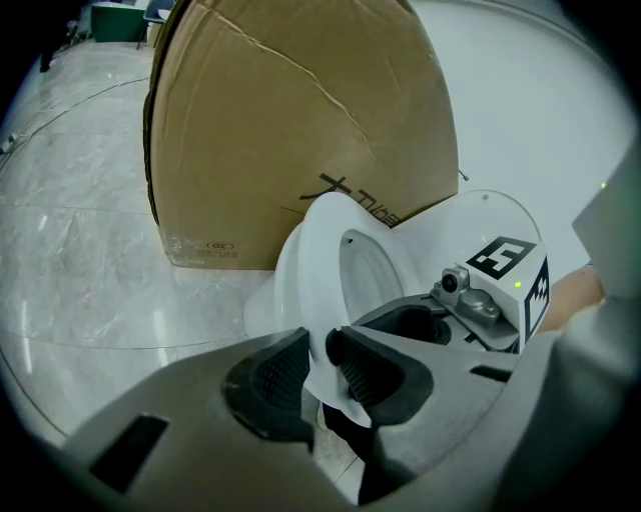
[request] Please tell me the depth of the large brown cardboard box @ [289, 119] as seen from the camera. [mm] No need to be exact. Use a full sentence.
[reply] In camera coordinates, the large brown cardboard box @ [289, 119] has a depth of 128 mm.
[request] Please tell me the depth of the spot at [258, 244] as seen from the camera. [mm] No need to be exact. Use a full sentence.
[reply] In camera coordinates, the spot at [258, 244] has a depth of 361 mm.
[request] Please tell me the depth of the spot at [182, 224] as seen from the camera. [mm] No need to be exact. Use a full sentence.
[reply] In camera coordinates, the spot at [182, 224] has a depth of 220 mm.
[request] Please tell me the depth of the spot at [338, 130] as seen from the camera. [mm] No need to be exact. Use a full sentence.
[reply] In camera coordinates, the spot at [338, 130] has a depth of 151 mm.
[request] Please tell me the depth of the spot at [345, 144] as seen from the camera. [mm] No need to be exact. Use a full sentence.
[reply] In camera coordinates, the spot at [345, 144] has a depth of 171 mm.
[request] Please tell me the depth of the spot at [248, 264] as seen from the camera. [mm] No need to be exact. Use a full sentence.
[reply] In camera coordinates, the spot at [248, 264] has a depth of 459 mm.
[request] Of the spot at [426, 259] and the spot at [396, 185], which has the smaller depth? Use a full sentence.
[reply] Comparing the spot at [426, 259] and the spot at [396, 185], the smaller distance from the camera belongs to the spot at [396, 185].
